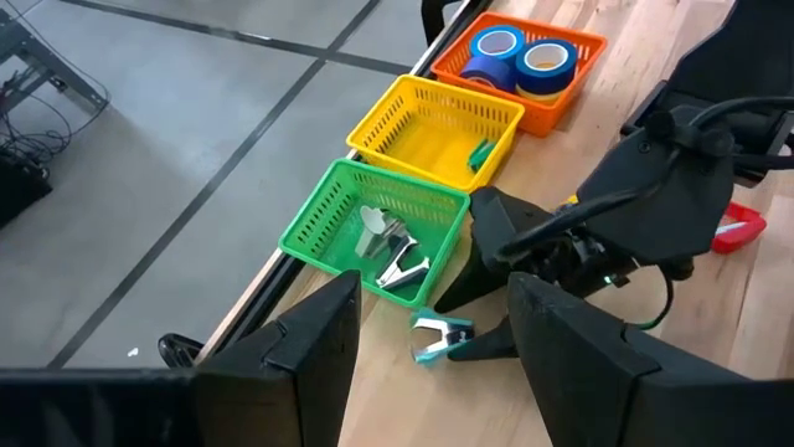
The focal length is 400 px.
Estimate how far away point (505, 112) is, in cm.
40.4
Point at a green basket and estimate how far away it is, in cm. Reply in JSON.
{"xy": [356, 185], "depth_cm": 43.4}
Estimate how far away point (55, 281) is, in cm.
175.4
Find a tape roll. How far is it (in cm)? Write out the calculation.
Position in the image: (547, 57)
Edges: (516, 67), (575, 67)
Size in the image = 575 - 516 = 59 px
True size ≈ 5.8 cm
Distance from the camera = focal length · true size / size in the image = 400 · 5.8 / 59 = 39.3 cm
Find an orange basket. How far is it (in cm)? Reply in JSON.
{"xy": [541, 113], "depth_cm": 40.4}
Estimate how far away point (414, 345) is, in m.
0.356
